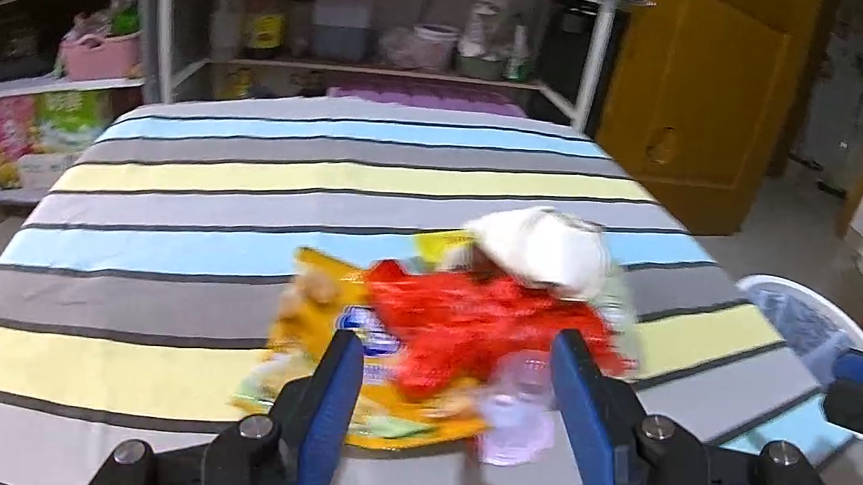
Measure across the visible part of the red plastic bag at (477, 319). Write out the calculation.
True span ≈ 9.9 cm
Edges: (389, 331), (589, 306)
Span in the image = √((589 - 389)² + (331 - 306)²) = 202 px
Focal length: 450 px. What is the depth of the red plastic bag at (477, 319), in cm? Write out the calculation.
Distance = focal length · true span / span in the image = 450 · 9.9 / 202 = 22.1 cm
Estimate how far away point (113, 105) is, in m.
0.845
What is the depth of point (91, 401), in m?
0.149
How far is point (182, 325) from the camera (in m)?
0.205
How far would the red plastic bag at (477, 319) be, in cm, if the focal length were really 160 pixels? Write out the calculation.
Distance = focal length · true span / span in the image = 160 · 9.9 / 202 = 7.8 cm
